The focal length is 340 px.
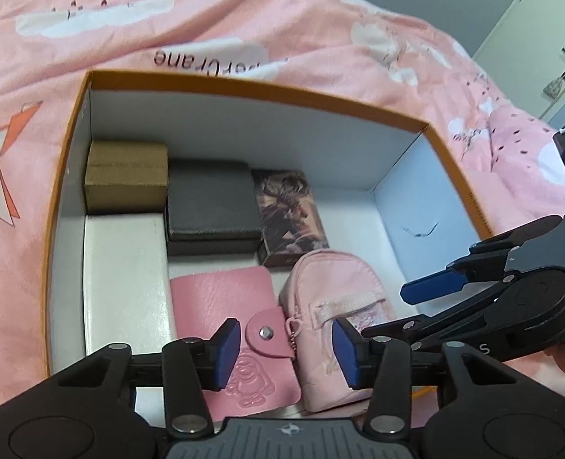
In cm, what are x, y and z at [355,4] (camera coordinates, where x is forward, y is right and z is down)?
(85.2, 21.5, -69.3)

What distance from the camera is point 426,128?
0.297 m

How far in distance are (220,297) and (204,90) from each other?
5.55 inches

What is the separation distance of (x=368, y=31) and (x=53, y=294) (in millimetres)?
625

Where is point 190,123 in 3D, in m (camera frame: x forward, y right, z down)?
(0.230, -0.066, -0.077)

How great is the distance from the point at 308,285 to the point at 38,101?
0.283 m

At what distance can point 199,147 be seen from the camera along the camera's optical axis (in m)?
0.254

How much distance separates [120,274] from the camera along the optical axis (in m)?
0.196

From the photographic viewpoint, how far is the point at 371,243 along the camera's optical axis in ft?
1.100

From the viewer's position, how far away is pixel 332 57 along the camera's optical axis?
16.32 inches

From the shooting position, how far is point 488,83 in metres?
0.941

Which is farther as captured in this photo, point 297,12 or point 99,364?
point 297,12

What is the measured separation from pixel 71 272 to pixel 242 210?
0.439 feet

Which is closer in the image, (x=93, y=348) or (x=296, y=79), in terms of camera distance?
(x=93, y=348)

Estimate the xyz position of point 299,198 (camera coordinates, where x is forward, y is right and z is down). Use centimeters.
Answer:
(29.6, 1.5, -2.7)

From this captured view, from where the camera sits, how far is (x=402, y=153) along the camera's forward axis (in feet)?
1.068

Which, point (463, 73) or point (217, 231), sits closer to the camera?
point (217, 231)

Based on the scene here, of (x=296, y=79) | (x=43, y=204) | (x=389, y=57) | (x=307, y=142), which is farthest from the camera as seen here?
(x=389, y=57)

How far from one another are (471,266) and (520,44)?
7.620ft

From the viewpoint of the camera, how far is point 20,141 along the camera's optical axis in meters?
0.208

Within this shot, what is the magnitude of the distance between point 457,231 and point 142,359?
271 millimetres

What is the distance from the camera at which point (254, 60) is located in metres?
0.386

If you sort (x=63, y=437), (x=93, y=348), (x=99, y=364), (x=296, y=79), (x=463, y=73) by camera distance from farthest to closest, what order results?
1. (x=463, y=73)
2. (x=296, y=79)
3. (x=93, y=348)
4. (x=99, y=364)
5. (x=63, y=437)
